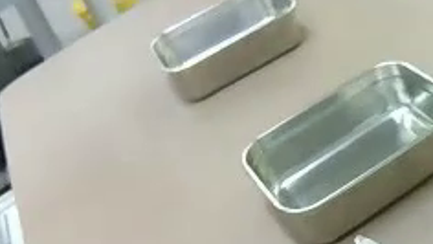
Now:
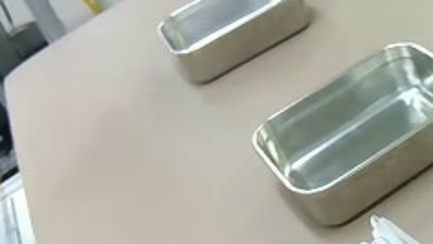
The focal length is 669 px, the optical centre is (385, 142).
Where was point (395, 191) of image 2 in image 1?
[382, 212]
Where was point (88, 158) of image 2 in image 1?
[81, 175]
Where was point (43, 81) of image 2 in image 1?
[36, 97]
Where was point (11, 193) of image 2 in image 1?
[5, 209]
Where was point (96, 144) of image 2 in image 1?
[88, 161]
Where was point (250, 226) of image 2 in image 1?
out of view
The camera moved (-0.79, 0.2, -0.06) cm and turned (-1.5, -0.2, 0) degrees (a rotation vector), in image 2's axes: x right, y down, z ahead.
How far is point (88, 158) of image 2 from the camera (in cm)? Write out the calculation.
In image 1: (81, 175)
Lens distortion: too large to triangulate
Estimated depth ≈ 82.7 cm
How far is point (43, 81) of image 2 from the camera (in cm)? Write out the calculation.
In image 1: (36, 97)
Lens distortion: too large to triangulate
Estimated depth ≈ 106.0 cm
